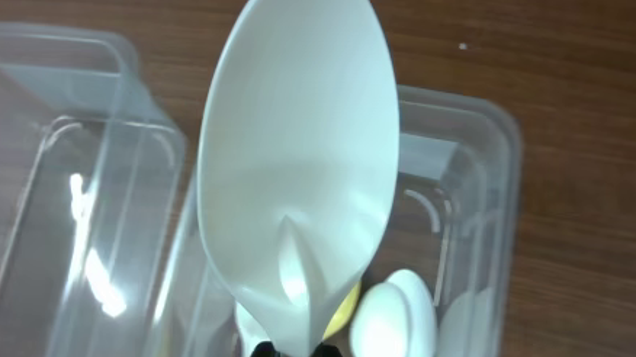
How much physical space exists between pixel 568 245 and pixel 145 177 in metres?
0.267

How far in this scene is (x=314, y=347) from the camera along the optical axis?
0.287ft

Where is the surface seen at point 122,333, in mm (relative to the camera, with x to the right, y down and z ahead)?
(-123, 97, 288)

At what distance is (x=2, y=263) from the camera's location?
30.8cm

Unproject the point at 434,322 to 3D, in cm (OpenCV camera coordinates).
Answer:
(6.7, 8.3, 27.0)

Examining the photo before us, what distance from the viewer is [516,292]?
0.273m

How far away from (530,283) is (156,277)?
0.227 meters

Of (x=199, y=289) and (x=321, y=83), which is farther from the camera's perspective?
(x=199, y=289)

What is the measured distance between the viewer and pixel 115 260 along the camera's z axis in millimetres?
301

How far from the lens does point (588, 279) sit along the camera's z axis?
0.271 m

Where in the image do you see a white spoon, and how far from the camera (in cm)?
[299, 182], 12.7 cm

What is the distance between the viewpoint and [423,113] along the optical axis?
0.214 meters

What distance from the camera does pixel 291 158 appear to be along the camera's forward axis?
0.128 m

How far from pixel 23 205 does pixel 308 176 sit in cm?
27.9

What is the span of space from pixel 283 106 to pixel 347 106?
1.8 centimetres

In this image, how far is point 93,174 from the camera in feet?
1.047
